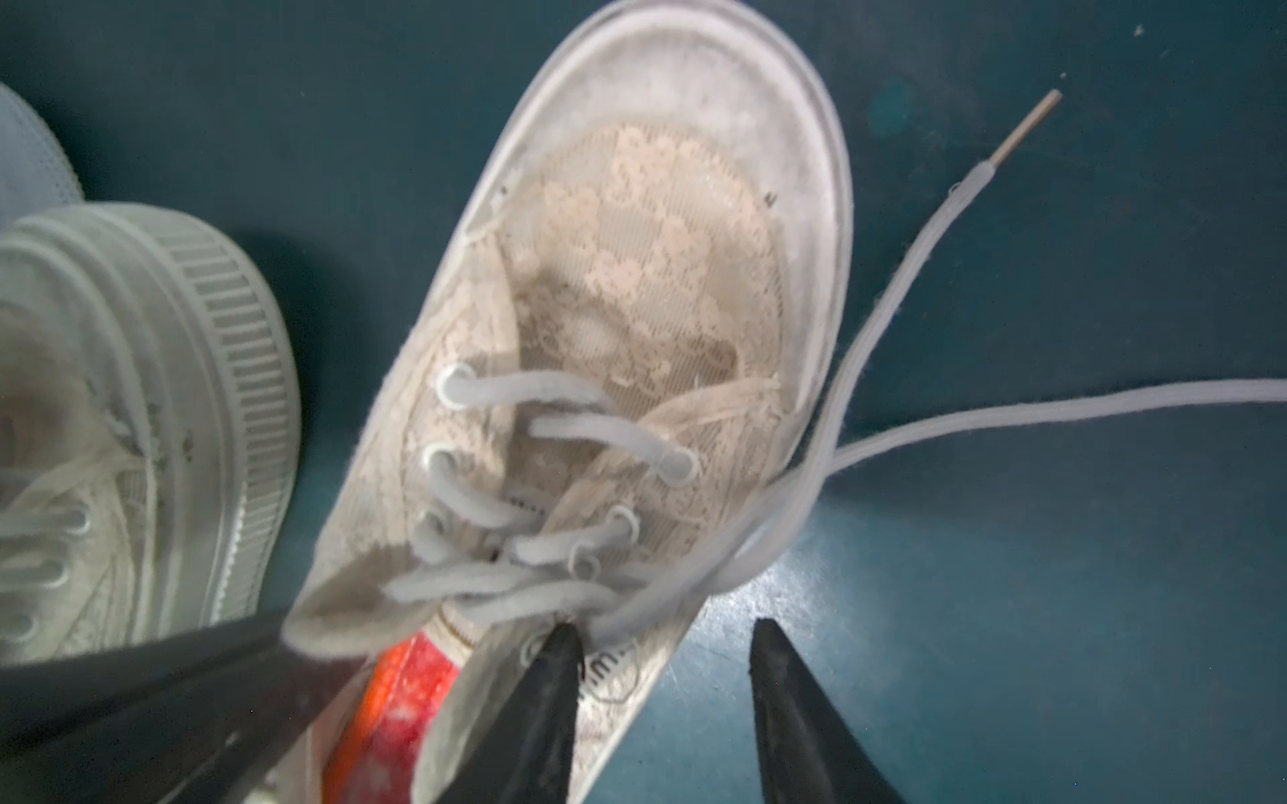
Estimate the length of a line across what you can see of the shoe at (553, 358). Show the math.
Physical size: about 8.8 cm
Edge pixels: (426, 299), (784, 466)
Size in pixels = sqrt((784 - 426)^2 + (466 - 299)^2) = 395 px
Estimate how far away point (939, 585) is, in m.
0.142
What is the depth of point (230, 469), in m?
0.154
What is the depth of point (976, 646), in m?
0.142
